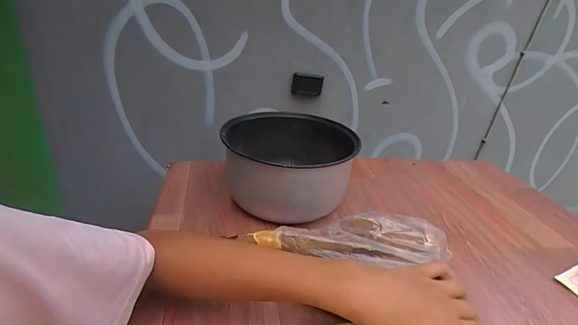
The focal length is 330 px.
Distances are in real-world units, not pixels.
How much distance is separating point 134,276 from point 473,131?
1.045 meters

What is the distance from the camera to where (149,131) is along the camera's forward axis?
1.257m

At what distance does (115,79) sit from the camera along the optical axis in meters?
1.132

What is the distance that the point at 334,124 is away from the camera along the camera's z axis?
62.6 cm

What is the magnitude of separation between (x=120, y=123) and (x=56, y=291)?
1056 millimetres

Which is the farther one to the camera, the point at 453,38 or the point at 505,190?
the point at 453,38

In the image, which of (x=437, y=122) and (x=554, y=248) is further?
(x=437, y=122)

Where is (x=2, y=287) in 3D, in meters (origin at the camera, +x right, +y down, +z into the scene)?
(-0.160, 0.070, 0.186)

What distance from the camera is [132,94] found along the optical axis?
115.8 centimetres

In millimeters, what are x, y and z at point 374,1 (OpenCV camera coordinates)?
(195, -368, 764)

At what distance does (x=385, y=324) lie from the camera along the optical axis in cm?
28.2

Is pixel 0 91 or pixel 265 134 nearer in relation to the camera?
pixel 265 134

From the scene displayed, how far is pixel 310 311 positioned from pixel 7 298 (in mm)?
289

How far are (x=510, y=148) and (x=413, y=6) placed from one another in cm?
59.2

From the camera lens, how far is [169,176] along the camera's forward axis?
0.633 metres

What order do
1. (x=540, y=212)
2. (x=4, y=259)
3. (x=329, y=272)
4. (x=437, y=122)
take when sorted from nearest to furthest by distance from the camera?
(x=4, y=259)
(x=329, y=272)
(x=540, y=212)
(x=437, y=122)

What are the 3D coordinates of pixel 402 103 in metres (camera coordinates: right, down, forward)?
(0.326, -0.170, 0.955)

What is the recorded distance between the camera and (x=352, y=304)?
11.22 inches

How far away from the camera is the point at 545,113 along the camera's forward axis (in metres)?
1.013

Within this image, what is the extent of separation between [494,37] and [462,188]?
467mm

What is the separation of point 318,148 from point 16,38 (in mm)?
967

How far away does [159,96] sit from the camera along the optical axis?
1.120 meters

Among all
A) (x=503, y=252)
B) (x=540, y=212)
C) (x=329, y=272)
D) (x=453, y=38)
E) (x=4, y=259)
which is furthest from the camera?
(x=453, y=38)
